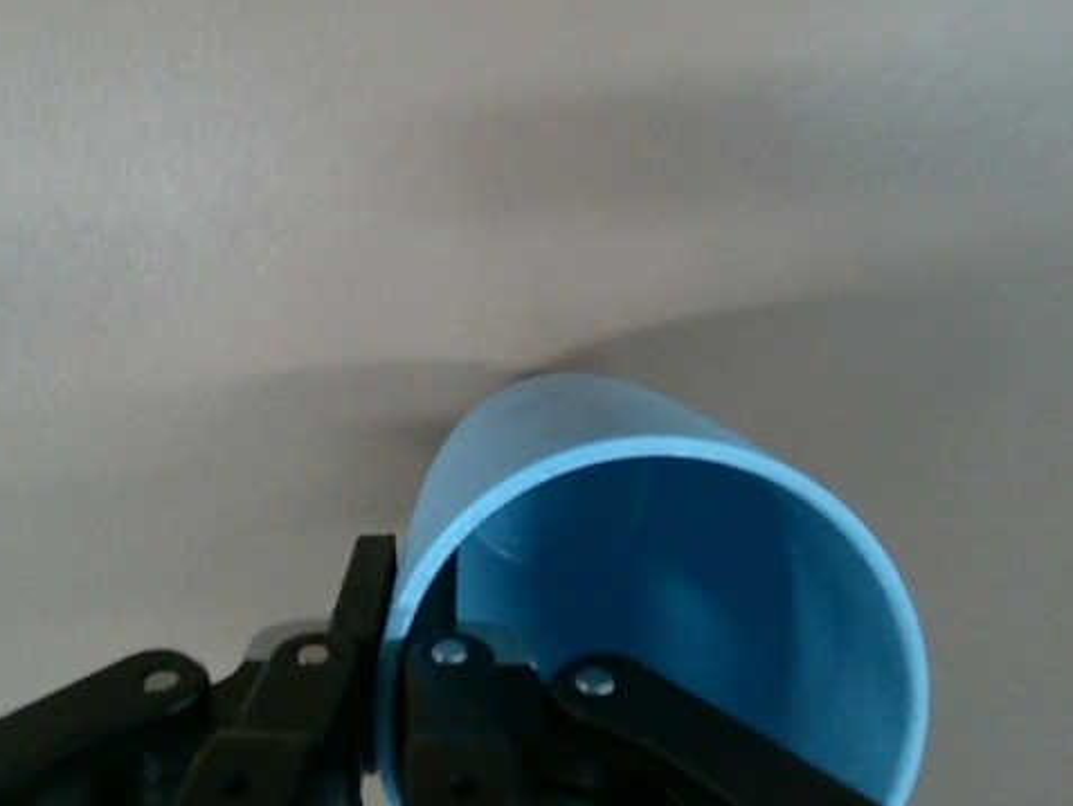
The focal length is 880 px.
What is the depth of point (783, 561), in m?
0.170
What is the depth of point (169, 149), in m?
0.217
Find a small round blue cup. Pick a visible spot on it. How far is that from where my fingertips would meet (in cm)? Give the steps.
Where the fingertips would meet: pixel (402, 623), depth ≈ 16.4 cm
Small round blue cup: pixel (612, 521), depth ≈ 22.3 cm
Ahead = object depth - fingertip depth = 22.3 - 16.4 = 5.9 cm
Right of the fingertips ≈ 5.0 cm
Down from the fingertips ≈ -0.4 cm
Total distance = √(ahead² + right² + down²) = √(5.9² + 5.0² + (-0.4)²) = 7.7 cm
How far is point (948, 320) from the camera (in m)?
0.221
